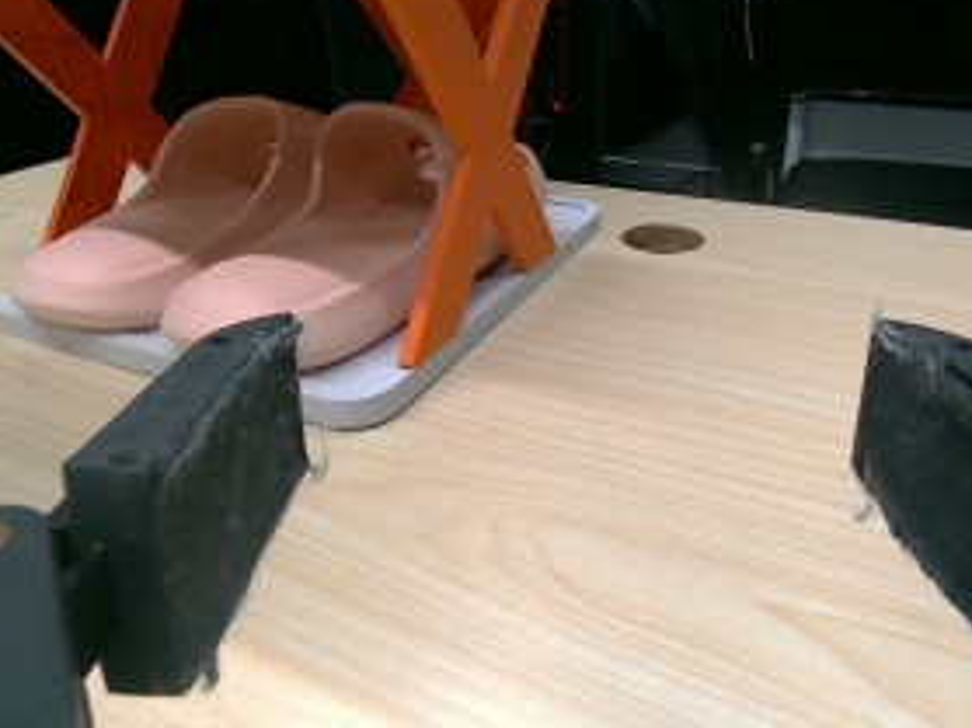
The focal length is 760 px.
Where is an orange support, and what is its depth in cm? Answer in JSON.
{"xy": [465, 29], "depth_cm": 28.9}
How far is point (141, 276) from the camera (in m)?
0.338
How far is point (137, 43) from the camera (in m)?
0.418
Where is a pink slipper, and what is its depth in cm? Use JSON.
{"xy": [228, 186], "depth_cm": 43.8}
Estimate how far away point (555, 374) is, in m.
0.320
